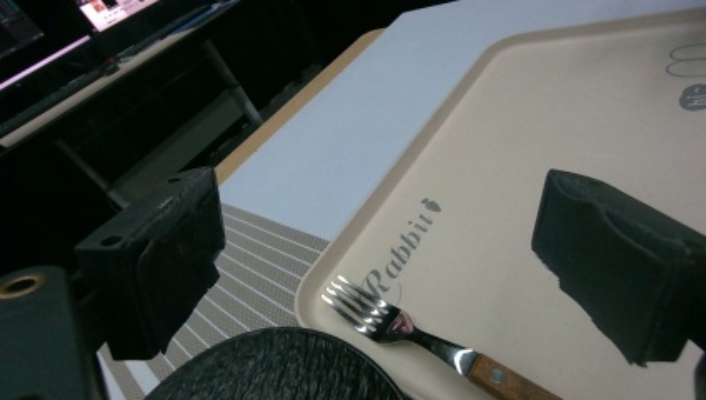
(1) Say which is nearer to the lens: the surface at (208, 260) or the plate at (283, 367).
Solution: the surface at (208, 260)
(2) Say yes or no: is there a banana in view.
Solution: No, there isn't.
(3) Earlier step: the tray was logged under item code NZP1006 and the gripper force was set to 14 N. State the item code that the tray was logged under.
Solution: The tray was logged under item code NZP1006.
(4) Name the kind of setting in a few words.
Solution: A table in a dim indoor room
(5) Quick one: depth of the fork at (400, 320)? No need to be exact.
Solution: 0.21 m
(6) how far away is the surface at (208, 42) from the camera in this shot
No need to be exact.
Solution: 1.71 m
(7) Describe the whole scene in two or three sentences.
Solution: A beige tray with the word Rabbit printed on it holds a metal fork with a wooden handle, between two dark gripper fingers. A round black textured object and a striped woven mat are next to the tray. In the dim background there are lit screens and another table.
